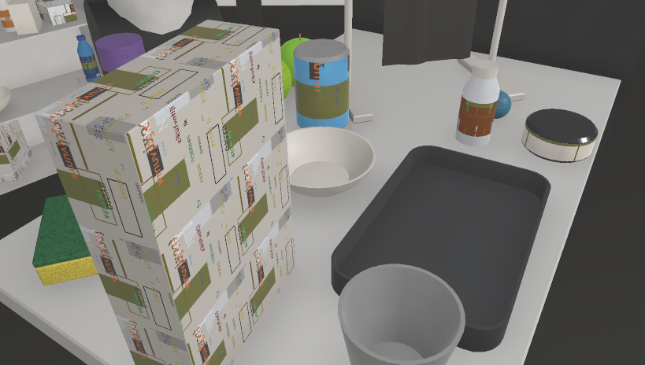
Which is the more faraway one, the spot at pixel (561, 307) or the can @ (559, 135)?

The spot at pixel (561, 307).

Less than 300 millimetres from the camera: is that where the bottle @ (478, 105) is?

No.

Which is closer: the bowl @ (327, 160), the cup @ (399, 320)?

The cup.

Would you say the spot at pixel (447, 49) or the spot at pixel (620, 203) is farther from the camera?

The spot at pixel (620, 203).

